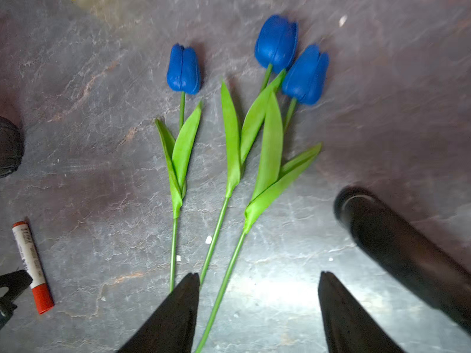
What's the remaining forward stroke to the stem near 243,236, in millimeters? 89 mm
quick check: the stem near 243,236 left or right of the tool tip left
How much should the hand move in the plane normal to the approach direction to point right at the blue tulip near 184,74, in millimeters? 74 mm left, 81 mm up
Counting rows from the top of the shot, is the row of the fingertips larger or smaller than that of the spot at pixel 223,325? smaller
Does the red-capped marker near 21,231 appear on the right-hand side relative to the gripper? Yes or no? no
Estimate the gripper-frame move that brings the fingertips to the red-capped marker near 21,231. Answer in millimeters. 384 mm left, 136 mm down, 183 mm forward
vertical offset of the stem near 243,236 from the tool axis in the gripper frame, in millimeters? 54 mm down
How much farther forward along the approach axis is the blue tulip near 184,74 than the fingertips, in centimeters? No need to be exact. 16 cm
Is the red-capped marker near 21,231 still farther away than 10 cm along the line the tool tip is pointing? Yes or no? yes
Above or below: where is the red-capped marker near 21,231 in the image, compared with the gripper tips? above
